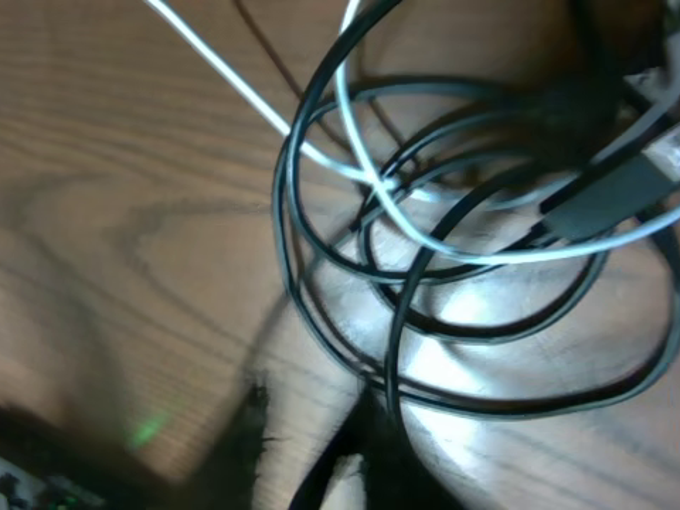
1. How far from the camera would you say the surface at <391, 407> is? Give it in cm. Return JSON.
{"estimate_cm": 19.1}
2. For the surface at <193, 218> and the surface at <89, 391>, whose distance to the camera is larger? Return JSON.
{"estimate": "surface at <89, 391>"}
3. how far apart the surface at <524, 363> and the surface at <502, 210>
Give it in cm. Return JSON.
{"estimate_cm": 5.8}
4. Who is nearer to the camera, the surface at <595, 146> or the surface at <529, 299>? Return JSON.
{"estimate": "surface at <595, 146>"}
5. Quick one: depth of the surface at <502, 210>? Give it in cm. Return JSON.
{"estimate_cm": 16.0}
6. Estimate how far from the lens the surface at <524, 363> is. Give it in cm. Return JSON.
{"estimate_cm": 17.3}
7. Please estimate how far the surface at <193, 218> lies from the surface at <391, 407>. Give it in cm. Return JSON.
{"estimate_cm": 12.0}
